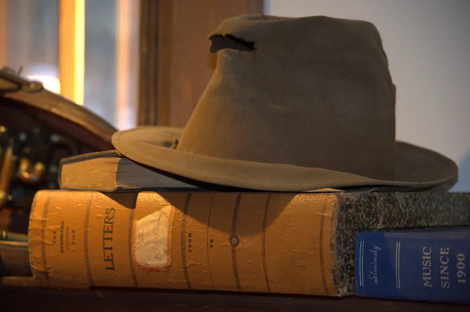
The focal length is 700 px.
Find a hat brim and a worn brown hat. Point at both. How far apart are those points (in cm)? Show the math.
Hat brim: pixel (271, 173), depth ≈ 59.9 cm
Worn brown hat: pixel (293, 114), depth ≈ 63.5 cm
Offset in the image plane ≈ 5.7 cm
Depth offset = 63.5 - 59.9 = 3.6 cm
Total distance = sqrt(offset in the image plane^2 + depth offset^2) = sqrt(5.7^2 + 3.6^2) = 6.7 cm
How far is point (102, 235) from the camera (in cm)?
64.1
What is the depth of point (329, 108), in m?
0.64
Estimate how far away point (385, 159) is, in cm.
67.0
